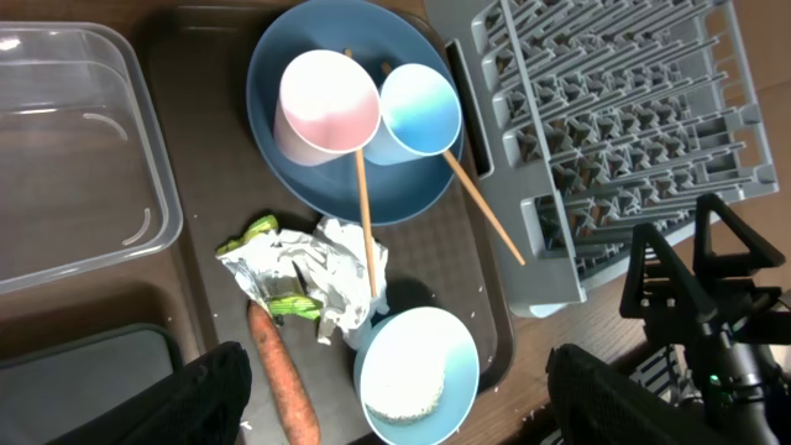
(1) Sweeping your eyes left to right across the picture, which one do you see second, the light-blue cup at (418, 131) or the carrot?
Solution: the light-blue cup
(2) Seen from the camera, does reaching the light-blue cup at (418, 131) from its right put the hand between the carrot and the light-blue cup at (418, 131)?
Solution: no
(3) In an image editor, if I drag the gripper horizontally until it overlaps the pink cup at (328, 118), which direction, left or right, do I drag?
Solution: left
